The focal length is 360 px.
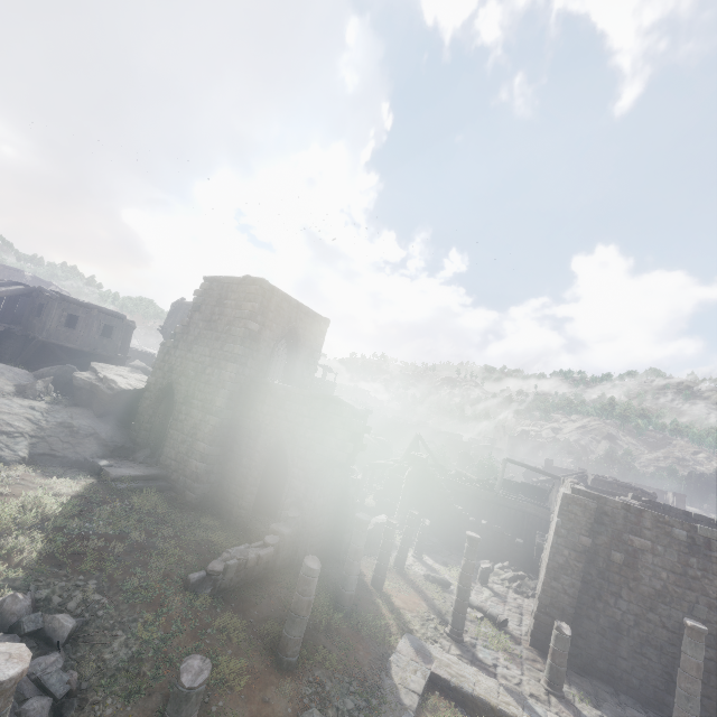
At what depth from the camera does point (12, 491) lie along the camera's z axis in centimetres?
1121

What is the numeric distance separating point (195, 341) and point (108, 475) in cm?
684

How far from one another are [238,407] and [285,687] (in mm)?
10511

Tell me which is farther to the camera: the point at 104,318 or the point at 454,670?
the point at 104,318

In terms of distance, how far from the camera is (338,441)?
14016 mm

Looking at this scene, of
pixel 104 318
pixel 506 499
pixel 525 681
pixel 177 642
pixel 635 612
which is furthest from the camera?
pixel 506 499

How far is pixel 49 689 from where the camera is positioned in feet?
21.5

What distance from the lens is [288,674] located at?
9305 millimetres

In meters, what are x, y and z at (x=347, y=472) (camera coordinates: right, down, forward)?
(-0.51, 5.42, 17.08)

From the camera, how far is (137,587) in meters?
9.49

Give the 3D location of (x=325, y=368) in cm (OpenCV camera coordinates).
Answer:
(-541, 156, 5869)

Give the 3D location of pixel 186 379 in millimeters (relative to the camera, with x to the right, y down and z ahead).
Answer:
(-8387, 1011, 17484)

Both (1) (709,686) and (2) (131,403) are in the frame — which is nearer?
(1) (709,686)

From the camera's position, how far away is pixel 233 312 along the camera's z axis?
56.1 feet

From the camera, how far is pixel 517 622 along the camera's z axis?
55.0ft

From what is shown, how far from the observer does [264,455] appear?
1562 centimetres

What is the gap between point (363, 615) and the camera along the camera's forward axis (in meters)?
12.7

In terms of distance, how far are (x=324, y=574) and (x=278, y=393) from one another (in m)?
7.75

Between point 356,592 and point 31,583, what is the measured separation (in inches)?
415

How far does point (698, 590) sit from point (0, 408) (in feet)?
92.3

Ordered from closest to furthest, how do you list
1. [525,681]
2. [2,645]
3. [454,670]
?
[2,645] < [454,670] < [525,681]

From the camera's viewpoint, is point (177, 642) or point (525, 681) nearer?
point (177, 642)

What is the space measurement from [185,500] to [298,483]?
210 inches
